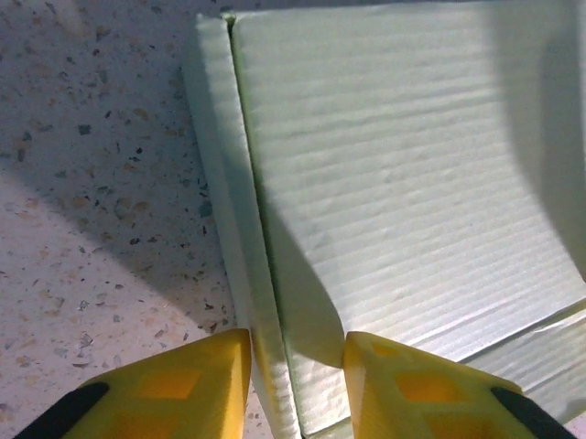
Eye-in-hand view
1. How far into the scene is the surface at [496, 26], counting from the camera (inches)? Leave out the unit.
3.8
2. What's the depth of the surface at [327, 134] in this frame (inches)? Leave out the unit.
3.3
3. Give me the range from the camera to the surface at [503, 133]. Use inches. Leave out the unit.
4.0
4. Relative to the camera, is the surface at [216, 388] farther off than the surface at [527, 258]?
no
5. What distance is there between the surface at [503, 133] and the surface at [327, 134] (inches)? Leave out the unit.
2.2
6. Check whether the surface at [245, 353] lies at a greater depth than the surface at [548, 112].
no
